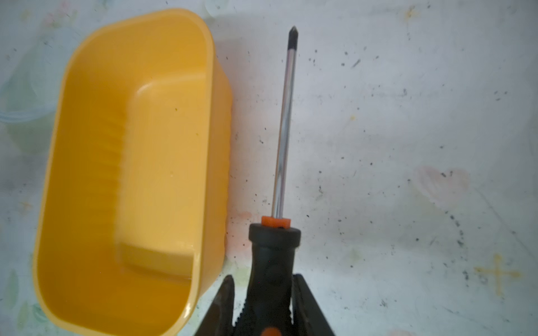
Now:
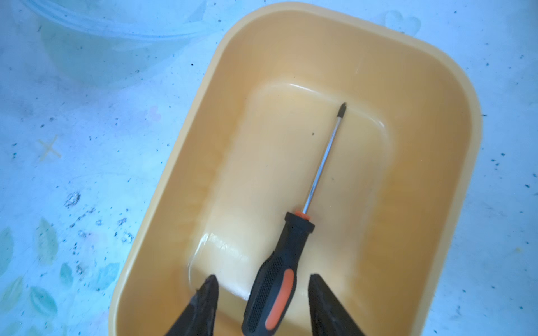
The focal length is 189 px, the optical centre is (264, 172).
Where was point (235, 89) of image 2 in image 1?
[103, 99]
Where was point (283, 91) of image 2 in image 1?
[149, 86]
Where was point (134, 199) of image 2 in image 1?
hidden
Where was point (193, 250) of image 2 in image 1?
[120, 226]
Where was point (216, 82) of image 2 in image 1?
[69, 96]
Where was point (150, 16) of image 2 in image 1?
hidden
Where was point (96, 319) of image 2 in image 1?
hidden
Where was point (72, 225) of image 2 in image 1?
hidden
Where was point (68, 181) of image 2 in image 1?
hidden
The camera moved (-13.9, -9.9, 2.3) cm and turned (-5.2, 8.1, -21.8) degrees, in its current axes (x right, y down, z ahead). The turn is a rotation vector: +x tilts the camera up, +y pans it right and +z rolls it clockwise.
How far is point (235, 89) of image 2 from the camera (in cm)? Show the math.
In image 1: (103, 99)
Lens distortion: small
Corrected for the turn = (103, 99) rotated by (5.2, -8.1, 21.8) degrees = (92, -6)
Shift in x = 92 - 235 = -143 px
Pixels from centre = 92 - 264 = -172 px
Depth = (focal length × move right - pixels from centre × move ahead) / shift = (189 × (-13.9) - (-172) × 2.3) / (-143) = (-2627.1 - (-395.6)) / (-143) = -2231.5 / (-143) = 15.6 cm
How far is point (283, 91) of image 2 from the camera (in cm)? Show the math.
In image 1: (149, 86)
Lens distortion: small
Corrected for the turn = (149, 86) rotated by (5.2, -8.1, 21.8) degrees = (153, 7)
Shift in x = 153 - 283 = -130 px
Pixels from centre = 153 - 264 = -111 px
Depth = (focal length × move right - pixels from centre × move ahead) / shift = (189 × (-13.9) - (-111) × 2.3) / (-130) = (-2627.1 - (-255.3)) / (-130) = -2371.8 / (-130) = 18.2 cm
